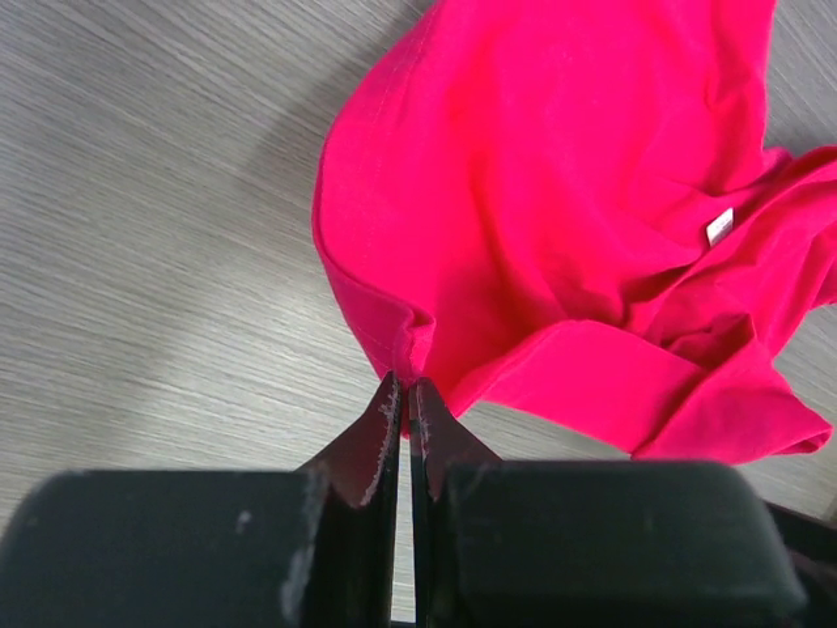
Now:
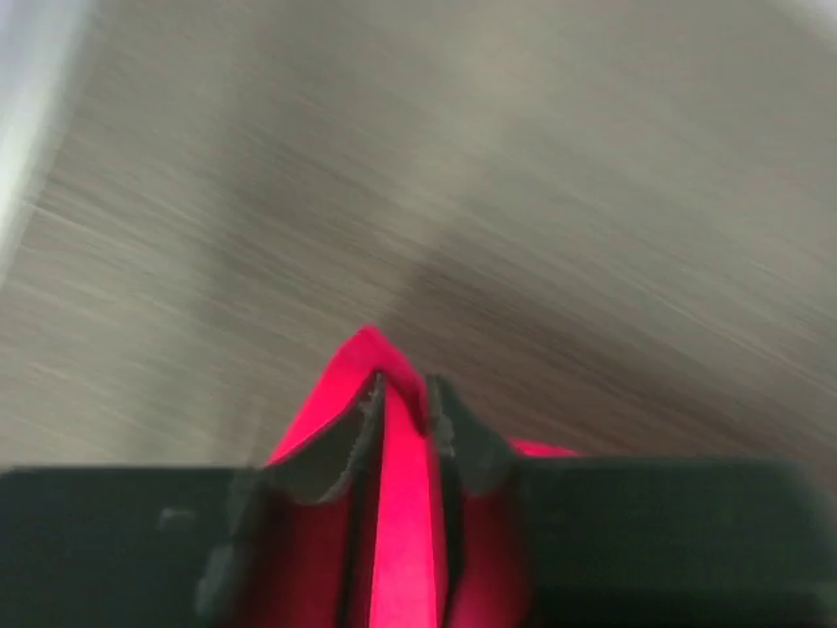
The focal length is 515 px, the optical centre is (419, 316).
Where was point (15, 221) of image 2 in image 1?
out of view
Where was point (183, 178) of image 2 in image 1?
out of view
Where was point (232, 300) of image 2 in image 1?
out of view
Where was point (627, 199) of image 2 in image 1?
out of view
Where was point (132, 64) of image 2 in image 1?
out of view
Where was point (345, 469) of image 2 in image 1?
on the gripper
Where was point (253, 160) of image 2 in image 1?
out of view
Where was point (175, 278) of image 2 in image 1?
out of view
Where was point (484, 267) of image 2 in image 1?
out of view
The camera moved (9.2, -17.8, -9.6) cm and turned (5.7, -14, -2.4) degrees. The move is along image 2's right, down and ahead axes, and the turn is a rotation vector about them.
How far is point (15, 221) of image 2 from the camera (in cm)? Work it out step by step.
Same point in image 1: out of view, so can't triangulate
Depth: about 30.6 cm
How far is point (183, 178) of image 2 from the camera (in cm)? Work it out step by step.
Same point in image 1: out of view, so can't triangulate
Depth: about 31.3 cm
